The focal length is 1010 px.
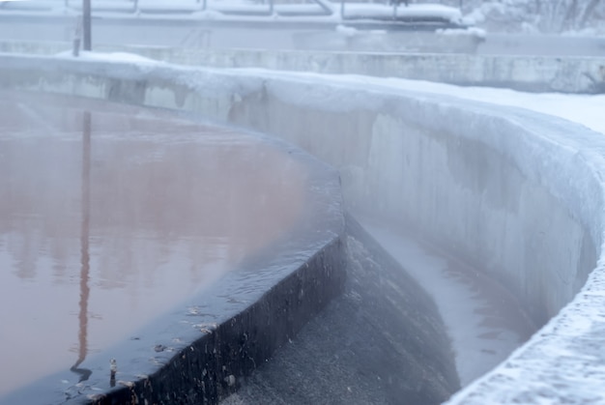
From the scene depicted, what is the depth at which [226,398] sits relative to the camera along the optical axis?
12.1 ft

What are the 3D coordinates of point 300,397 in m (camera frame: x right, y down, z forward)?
(-0.01, 0.78, 4.04)

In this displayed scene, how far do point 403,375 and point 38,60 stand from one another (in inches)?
433

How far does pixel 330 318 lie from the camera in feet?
16.4

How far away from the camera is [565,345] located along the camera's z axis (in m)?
1.90

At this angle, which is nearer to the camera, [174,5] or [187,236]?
[187,236]

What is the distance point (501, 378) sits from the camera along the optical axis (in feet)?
5.60

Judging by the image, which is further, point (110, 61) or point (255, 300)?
point (110, 61)

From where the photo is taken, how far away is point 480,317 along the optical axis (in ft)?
24.5

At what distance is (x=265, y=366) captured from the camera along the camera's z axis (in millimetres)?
4043

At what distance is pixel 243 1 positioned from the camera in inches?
1171

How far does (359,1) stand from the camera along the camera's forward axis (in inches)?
1363

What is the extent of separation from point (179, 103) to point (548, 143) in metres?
7.01

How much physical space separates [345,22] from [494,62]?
1111 cm

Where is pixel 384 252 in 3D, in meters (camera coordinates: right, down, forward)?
(0.64, 0.39, 7.90)

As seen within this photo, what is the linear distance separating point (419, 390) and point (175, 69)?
334 inches

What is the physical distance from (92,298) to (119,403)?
116cm

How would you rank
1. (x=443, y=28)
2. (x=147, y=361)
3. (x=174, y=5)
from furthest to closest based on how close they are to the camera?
(x=174, y=5) → (x=443, y=28) → (x=147, y=361)

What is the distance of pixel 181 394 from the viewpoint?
11.0ft

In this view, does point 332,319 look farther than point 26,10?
No

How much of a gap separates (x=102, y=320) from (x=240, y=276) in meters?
0.79

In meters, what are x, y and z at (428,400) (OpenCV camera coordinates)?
(0.63, 0.99, 5.04)

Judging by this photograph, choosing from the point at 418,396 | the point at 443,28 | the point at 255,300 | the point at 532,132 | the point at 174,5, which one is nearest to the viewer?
the point at 255,300
